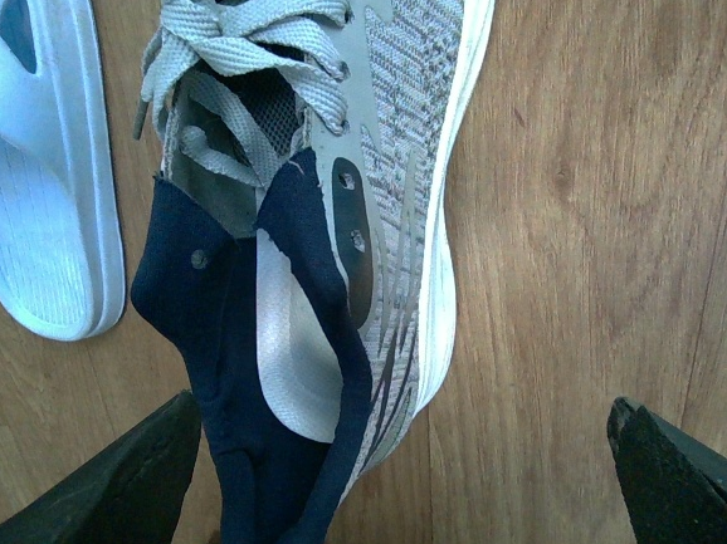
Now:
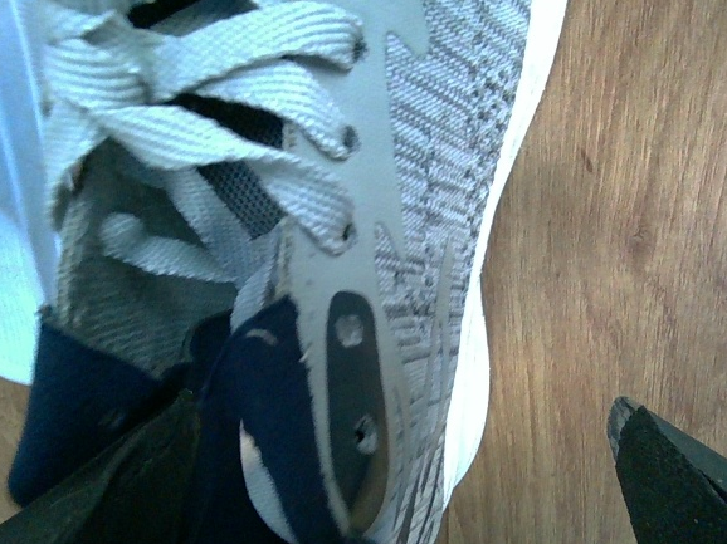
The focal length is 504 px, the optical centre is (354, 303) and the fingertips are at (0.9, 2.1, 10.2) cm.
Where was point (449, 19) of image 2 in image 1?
[406, 0]
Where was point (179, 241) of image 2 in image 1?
[226, 155]
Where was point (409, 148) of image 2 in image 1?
[381, 82]
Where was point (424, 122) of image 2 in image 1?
[391, 67]
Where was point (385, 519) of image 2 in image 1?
[372, 335]
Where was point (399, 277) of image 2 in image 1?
[377, 163]
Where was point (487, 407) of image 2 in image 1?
[455, 325]
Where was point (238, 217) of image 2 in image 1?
[267, 138]
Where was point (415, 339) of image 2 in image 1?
[389, 209]
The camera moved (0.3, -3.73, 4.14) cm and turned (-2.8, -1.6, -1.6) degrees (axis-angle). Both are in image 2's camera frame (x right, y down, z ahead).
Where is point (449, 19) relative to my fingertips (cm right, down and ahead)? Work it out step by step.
Match in image 1: (406, 0)
Lens distortion: small
Without the rotation = (406, 0) rotated by (2.8, 1.6, 1.6) degrees = (431, -34)
Shift in y = -34 - 19 = -53 px
Pixels from centre = -34 - 303 = -337 px
Depth = (focal length * move down - pixels from centre * move ahead) / shift = (504 * (-3.73) - (-337) * 4.14) / (-53) = (-1879.92 - (-1395.18)) / (-53) = -484.74 / (-53) = 9.1 cm
Right of the camera = (x - centre x) * depth / focal length = (449 - 354) * 9.1 / 504 = 1.7 cm
Down from the camera = (y - centre y) * depth / focal length = (19 - 303) * 9.1 / 504 = -5.1 cm
From the fingertips = (right, down, depth) - fingertips = (1.7, -5.1, 9.1) - (0.9, 2.1, 10.2) = (0.8, -7.2, -1.1) cm
If I closed now, would that point be between the fingertips? no
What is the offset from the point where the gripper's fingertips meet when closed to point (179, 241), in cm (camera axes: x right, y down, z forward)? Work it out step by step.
Match in image 1: (226, 155)
Lens distortion: small
Without the rotation = (226, 155) rotated by (2.8, 1.6, 1.6) degrees = (244, 126)
Shift in y = 126 - 241 = -115 px
Pixels from centre = 126 - 303 = -177 px
Depth = (focal length * move down - pixels from centre * move ahead) / shift = (504 * (-3.73) - (-177) * 4.14) / (-115) = (-1879.92 - (-732.78)) / (-115) = -1147.14 / (-115) = 10.0 cm
Right of the camera = (x - centre x) * depth / focal length = (179 - 354) * 10.0 / 504 = -3.5 cm
Down from the camera = (y - centre y) * depth / focal length = (241 - 303) * 10.0 / 504 = -1.2 cm
From the fingertips = (right, down, depth) - fingertips = (-3.5, -1.2, 10.0) - (0.9, 2.1, 10.2) = (-4.4, -3.3, -0.2) cm
If I closed now, would that point be between the fingertips? no
